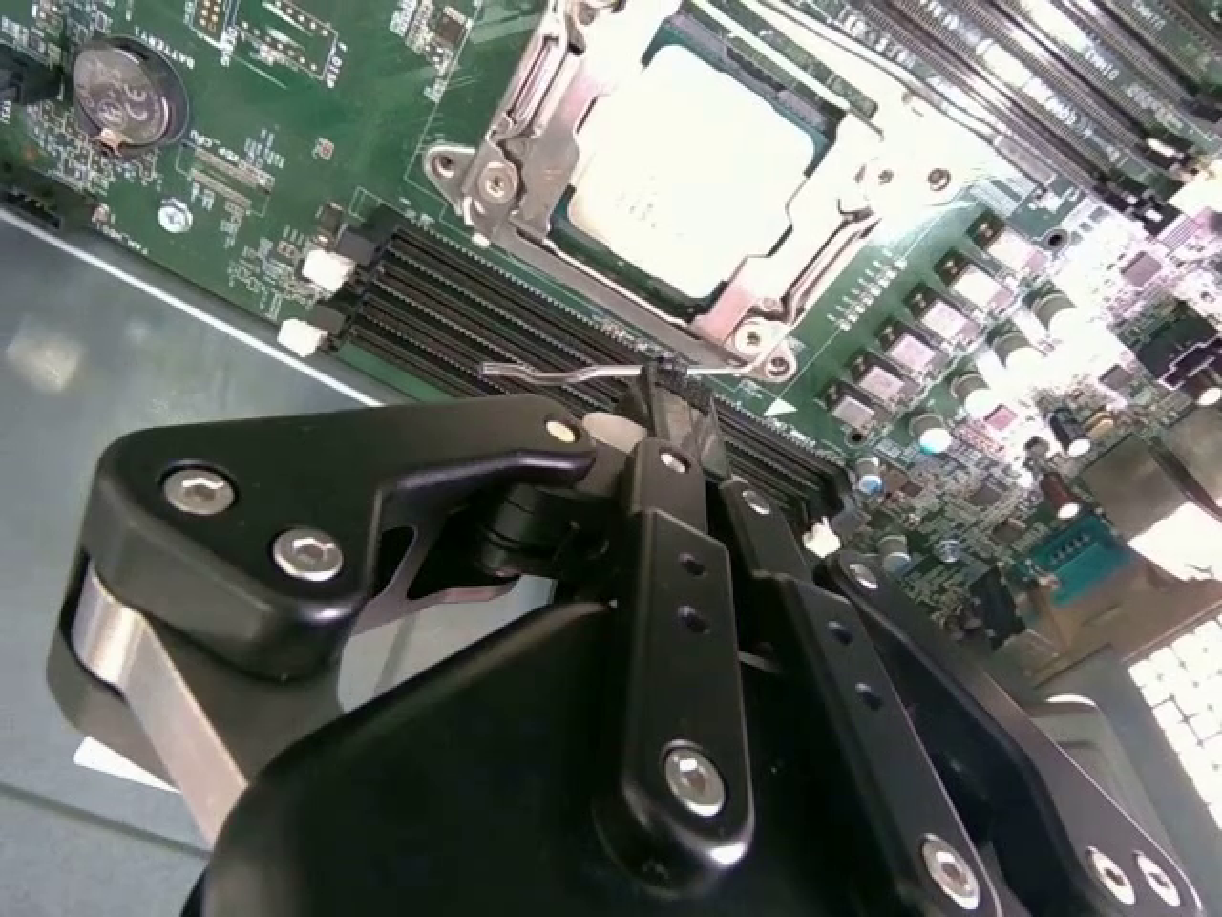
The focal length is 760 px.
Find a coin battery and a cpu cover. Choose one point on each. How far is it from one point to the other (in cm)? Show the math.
Coin battery: pixel (125, 86), depth ≈ 16.1 cm
Cpu cover: pixel (520, 151), depth ≈ 16.4 cm
Difference in the image plane ≈ 8.6 cm
Depth difference = 16.4 - 16.1 = 0.3 cm
Straight-line distance = √(difference in the image plane² + depth difference²) = √(8.6² + 0.3²) = 8.6 cm
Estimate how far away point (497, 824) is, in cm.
6.1
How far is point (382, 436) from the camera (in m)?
0.10
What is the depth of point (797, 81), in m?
0.15
